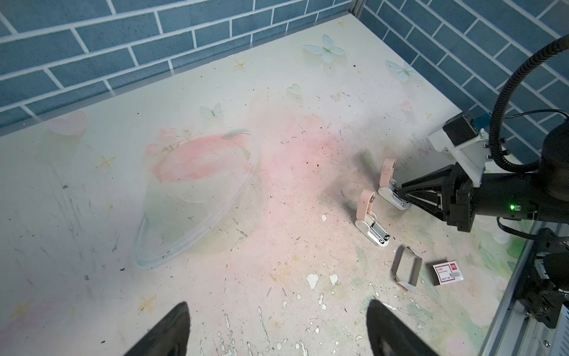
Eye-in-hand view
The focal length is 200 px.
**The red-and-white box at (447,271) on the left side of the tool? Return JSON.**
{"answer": false}

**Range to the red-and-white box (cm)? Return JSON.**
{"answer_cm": 34.7}

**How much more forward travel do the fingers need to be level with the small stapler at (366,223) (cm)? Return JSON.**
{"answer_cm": 21.9}

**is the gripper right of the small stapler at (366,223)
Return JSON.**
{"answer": false}

